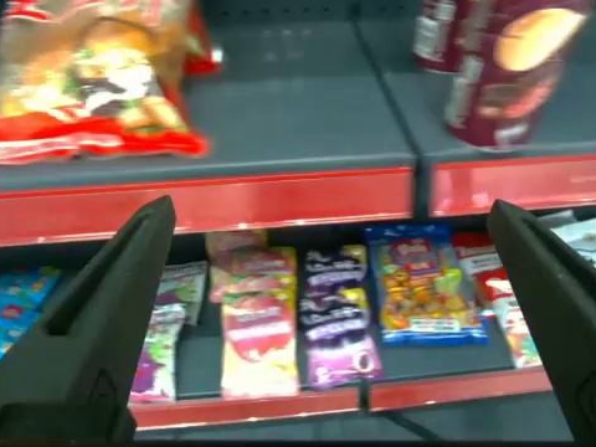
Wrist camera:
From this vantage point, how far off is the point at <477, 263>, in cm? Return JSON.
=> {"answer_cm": 71.8}
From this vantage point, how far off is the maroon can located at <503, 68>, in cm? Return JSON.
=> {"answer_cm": 26.6}
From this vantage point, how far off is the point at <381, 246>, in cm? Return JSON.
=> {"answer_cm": 72.2}
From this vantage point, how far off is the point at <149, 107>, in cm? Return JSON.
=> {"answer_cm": 29.9}
